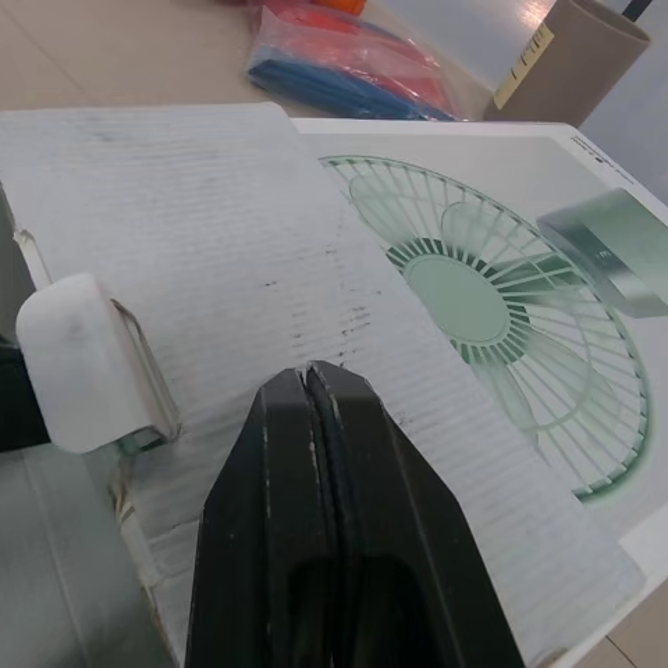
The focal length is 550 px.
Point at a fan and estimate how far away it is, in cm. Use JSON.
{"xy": [551, 351], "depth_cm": 13.3}
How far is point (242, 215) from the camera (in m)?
0.130
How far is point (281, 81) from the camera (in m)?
0.376
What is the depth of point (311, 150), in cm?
15.4
